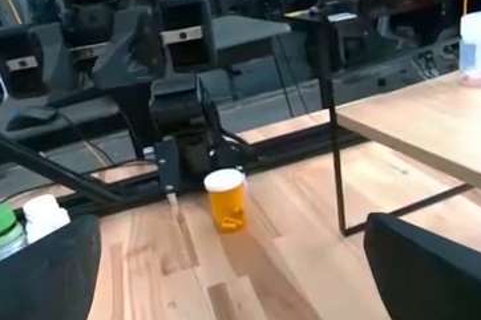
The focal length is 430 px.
1. Hey, how wide's the orange bottle (centimetres)? Just the number.
4
2. how long the orange bottle is (centimetres)? Just the number.
8
